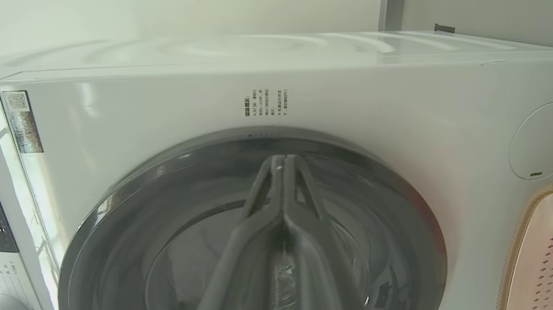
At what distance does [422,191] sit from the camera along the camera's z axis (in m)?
0.44

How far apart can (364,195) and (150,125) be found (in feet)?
0.86

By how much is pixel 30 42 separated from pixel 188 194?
2.687ft

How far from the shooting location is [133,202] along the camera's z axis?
15.47 inches

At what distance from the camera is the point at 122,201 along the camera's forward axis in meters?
0.39

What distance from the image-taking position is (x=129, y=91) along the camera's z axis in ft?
1.22

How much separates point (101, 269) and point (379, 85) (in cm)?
39.8

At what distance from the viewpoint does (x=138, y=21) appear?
0.92 metres

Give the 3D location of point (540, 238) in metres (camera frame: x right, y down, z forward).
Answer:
(0.338, 0.108, 0.408)

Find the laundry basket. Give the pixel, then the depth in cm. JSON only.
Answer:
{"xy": [540, 297], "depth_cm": 44.2}

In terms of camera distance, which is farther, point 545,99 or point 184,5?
point 184,5

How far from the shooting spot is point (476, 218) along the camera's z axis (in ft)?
1.54

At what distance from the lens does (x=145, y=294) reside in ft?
1.53

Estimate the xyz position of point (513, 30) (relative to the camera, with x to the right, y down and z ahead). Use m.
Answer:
(0.432, -0.229, 0.588)

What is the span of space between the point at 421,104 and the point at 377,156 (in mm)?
82

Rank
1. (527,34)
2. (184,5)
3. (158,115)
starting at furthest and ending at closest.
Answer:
1. (184,5)
2. (527,34)
3. (158,115)

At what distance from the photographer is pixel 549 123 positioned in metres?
0.43

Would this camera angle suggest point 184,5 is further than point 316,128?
Yes
